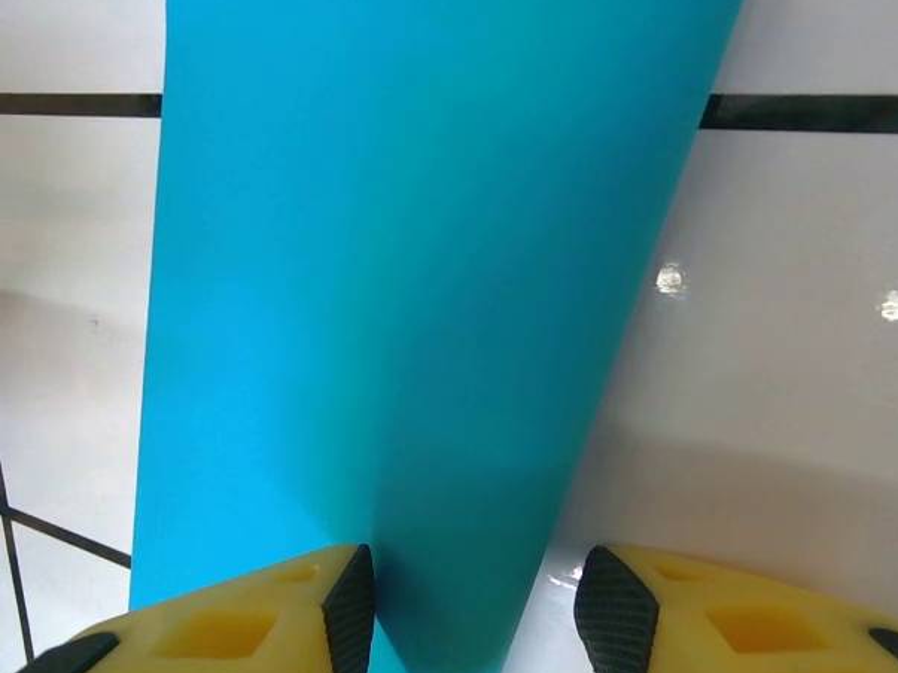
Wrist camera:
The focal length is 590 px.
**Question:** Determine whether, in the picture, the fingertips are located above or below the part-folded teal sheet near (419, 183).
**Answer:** Below.

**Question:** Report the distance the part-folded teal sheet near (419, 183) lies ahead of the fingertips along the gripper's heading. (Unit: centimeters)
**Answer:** 1.6 centimeters.

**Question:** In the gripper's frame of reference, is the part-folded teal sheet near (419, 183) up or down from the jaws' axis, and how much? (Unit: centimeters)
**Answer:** Up 5.7 centimeters.

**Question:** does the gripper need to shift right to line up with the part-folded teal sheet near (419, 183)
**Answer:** No.

